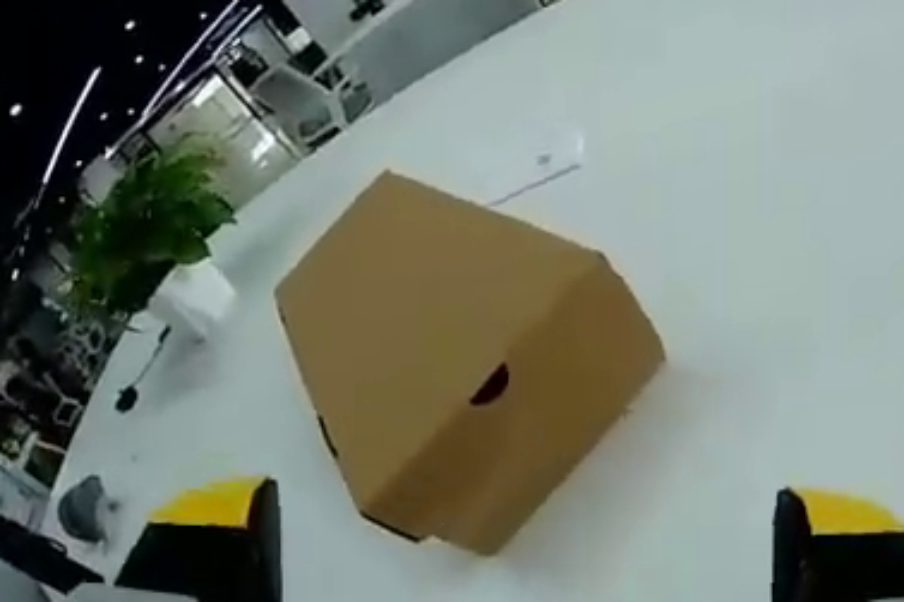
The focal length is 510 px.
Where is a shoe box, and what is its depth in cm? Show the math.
Position in the image: (459, 341)
Edges: (341, 469), (555, 235)
Size in the image = √((555 - 341)² + (469 - 235)²) = 317 px
Actual size ≈ 15.4 cm
Depth = focal length × actual size / size in the image = 510 × 15.4 / 317 = 24.8 cm
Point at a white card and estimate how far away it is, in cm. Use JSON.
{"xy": [538, 161], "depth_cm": 50.1}
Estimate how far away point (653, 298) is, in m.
0.31
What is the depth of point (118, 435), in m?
0.80
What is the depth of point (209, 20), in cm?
498.4
